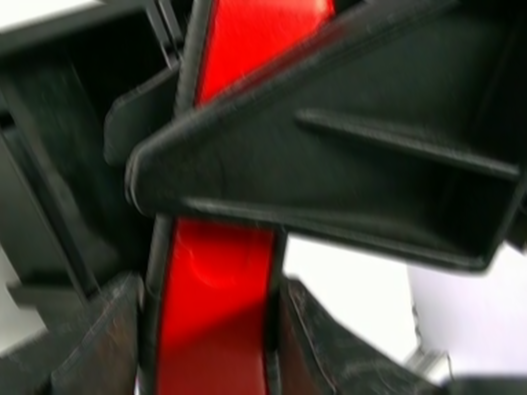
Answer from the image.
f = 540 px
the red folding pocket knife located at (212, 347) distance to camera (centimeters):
13.3
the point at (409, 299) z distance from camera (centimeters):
73.1
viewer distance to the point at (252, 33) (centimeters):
11.5
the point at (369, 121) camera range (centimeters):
11.4
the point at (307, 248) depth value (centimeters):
54.0
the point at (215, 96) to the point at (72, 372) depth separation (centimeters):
3.9
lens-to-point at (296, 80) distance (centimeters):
10.5
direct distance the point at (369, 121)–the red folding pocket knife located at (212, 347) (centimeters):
6.6
